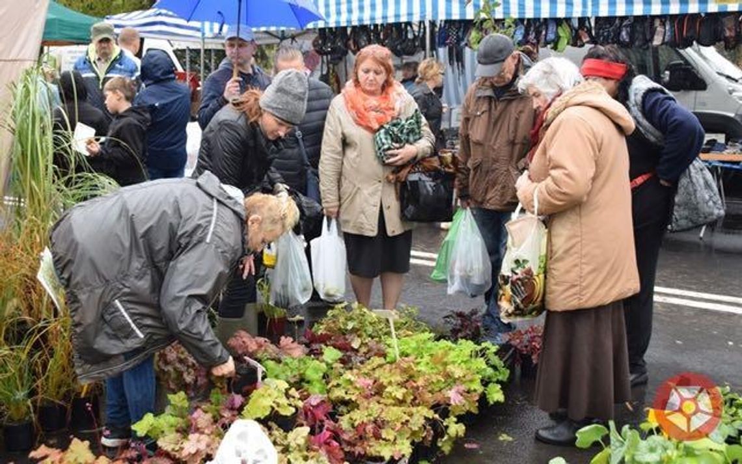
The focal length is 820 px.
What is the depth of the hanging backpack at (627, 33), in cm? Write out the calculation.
Opposite edges: (627, 16), (625, 46)
True span ≈ 37.6 cm
Span in pixels = sqrt((627 - 625)^2 + (46 - 16)^2) = 30 px
Depth = focal length * true span / span in pixels = 820 * 37.6 / 30 = 1027.7 cm
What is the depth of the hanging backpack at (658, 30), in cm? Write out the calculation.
Opposite edges: (660, 18), (657, 46)
True span ≈ 35.0 cm
Span in pixels = sqrt((660 - 657)^2 + (46 - 18)^2) = 28 px
Depth = focal length * true span / span in pixels = 820 * 35.0 / 28 = 1025.0 cm
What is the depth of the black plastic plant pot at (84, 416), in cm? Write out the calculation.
Opposite edges: (88, 396), (88, 431)
True span ≈ 17.9 cm
Span in pixels = 431 - 396 = 35 px
Depth = focal length * true span / span in pixels = 820 * 17.9 / 35 = 419.4 cm
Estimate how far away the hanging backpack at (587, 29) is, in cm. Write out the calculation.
Opposite edges: (584, 17), (588, 44)
True span ≈ 35.6 cm
Span in pixels = sqrt((588 - 584)^2 + (44 - 17)^2) = 27 px
Depth = focal length * true span / span in pixels = 820 * 35.6 / 27 = 1081.2 cm
